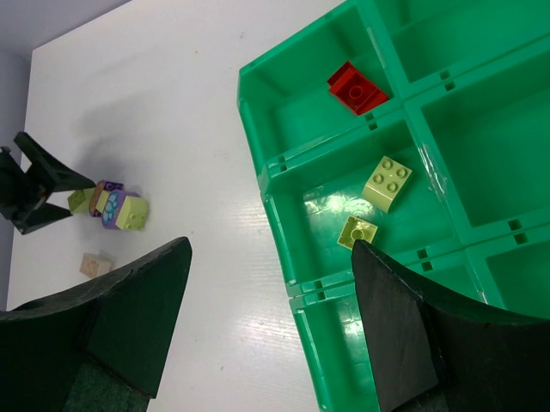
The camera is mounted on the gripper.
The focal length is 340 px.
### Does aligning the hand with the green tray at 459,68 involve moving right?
Yes

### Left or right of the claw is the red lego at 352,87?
Right

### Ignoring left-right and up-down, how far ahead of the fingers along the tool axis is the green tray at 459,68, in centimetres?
Approximately 15.8 centimetres

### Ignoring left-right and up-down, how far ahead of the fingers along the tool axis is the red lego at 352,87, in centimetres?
Approximately 22.0 centimetres

